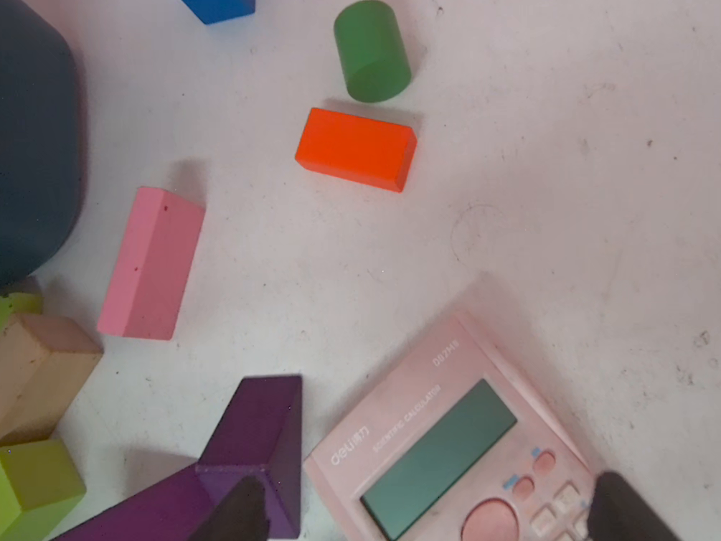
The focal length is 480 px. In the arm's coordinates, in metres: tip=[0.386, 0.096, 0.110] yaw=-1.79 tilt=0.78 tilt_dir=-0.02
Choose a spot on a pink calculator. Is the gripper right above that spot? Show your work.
Pink calculator: at (453, 468)
Going straight down, the gripper lands at: (475, 451)
Gap right in the picture ≈ -0.008 m
Gap up in the picture ≈ -0.006 m
Picture right, in the arm's axes = (cos(yaw), sin(yaw)) = (cos(-1.79), sin(-1.79)) = (-0.217, -0.976)
Picture up, in the arm's axes = (-sin(yaw), cos(yaw)) = (0.976, -0.217)
Move = gap right × picture right + gap up × picture up = -0.008 × (-0.217, -0.976) + (-0.006) × (0.976, -0.217) = (-0.004, 0.009) m
Target = tip + move = (0.386, 0.096) + (-0.004, 0.009) = (0.382, 0.105) m
Length of the move = √((-0.004)² + 0.009²) = 0.010 m
Lined up (within 0.02 m)? 0.010 < 0.02, so yes
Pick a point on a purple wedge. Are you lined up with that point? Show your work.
Purple wedge: at (135, 535)
Going straight down, the gripper lands at: (475, 451)
Gap right in the picture ≈ -0.131 m
Gap up in the picture ≈ -0.031 m
Picture right, in the arm's axes = (cos(yaw), sin(yaw)) = (cos(-1.79), sin(-1.79)) = (-0.217, -0.976)
Picture up, in the arm's axes = (-sin(yaw), cos(yaw)) = (0.976, -0.217)
Move = gap right × picture right + gap up × picture up = -0.131 × (-0.217, -0.976) + (-0.031) × (0.976, -0.217) = (-0.002, 0.135) m
Target = tip + move = (0.386, 0.096) + (-0.002, 0.135) = (0.384, 0.231) m
Length of the move = √((-0.002)² + 0.135²) = 0.135 m
Lined up (within 0.02 m)? 0.135 ≥ 0.02, so no
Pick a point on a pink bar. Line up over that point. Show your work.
Pink bar: at (152, 264)
Going straight down, the gripper lands at: (475, 451)
Gap right in the picture ≈ -0.138 m
Gap up in the picture ≈ 0.067 m
Picture right, in the arm's axes = (cos(yaw), sin(yaw)) = (cos(-1.79), sin(-1.79)) = (-0.217, -0.976)
Picture up, in the arm's axes = (-sin(yaw), cos(yaw)) = (0.976, -0.217)
Move = gap right × picture right + gap up × picture up = -0.138 × (-0.217, -0.976) + 0.067 × (0.976, -0.217) = (0.095, 0.120) m
Target = tip + move = (0.386, 0.096) + (0.095, 0.120) = (0.481, 0.216) m
Length of the move = √(0.095² + 0.120²) = 0.153 m
Lined up before the move (within 0.02 m)? 0.153 ≥ 0.02, so no
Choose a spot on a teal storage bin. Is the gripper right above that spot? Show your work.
Teal storage bin: at (15, 154)
Going straight down, the gripper lands at: (475, 451)
Gap right in the picture ≈ -0.197 m
Gap up in the picture ≈ 0.110 m
Picture right, in the arm's axes = (cos(yaw), sin(yaw)) = (cos(-1.79), sin(-1.79)) = (-0.217, -0.976)
Picture up, in the arm's axes = (-sin(yaw), cos(yaw)) = (0.976, -0.217)
Move = gap right × picture right + gap up × picture up = -0.197 × (-0.217, -0.976) + 0.110 × (0.976, -0.217) = (0.150, 0.168) m
Target = tip + move = (0.386, 0.096) + (0.150, 0.168) = (0.536, 0.264) m
Length of the move = √(0.150² + 0.168²) = 0.225 m
Lined up (within 0.02 m)? 0.225 ≥ 0.02, so no
